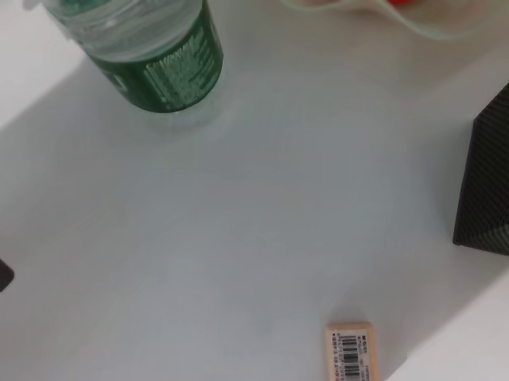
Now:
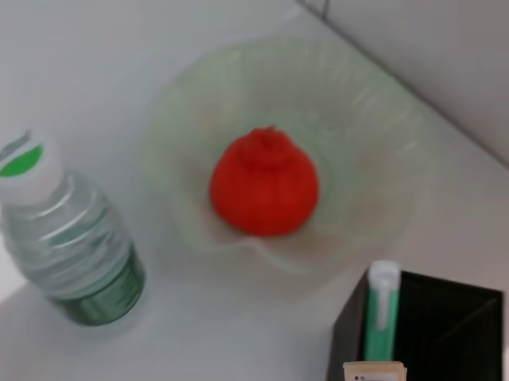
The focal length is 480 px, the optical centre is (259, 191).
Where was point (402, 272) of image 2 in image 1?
out of view
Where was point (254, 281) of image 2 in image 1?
[362, 68]
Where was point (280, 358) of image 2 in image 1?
[395, 162]
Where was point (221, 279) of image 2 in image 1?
[318, 65]
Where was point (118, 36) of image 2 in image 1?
out of view
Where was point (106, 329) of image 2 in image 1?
[177, 123]
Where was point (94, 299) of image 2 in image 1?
[159, 67]
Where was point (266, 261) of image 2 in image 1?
[380, 42]
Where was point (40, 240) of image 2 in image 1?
out of view
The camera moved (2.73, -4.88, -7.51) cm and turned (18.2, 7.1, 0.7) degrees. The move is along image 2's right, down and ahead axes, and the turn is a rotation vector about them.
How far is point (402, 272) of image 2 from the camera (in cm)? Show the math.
In image 1: out of view, so can't triangulate
Estimated depth ≈ 26.2 cm
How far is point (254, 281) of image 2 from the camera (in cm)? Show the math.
In image 1: (362, 68)
Lens distortion: small
With the camera's turn undone = (362, 68) rotated by (-18.2, -7.1, -0.7) degrees = (298, 223)
Disparity in y = 223 - 281 = -58 px
Pixels from centre = 223 - 191 = 32 px
Depth = (focal length * move down - pixels from centre * move ahead) / disparity = (480 * (-4.88) - 32 * (-7.51)) / (-58) = (-2342.4 - (-240.32)) / (-58) = -2102.08 / (-58) = 36.2 cm
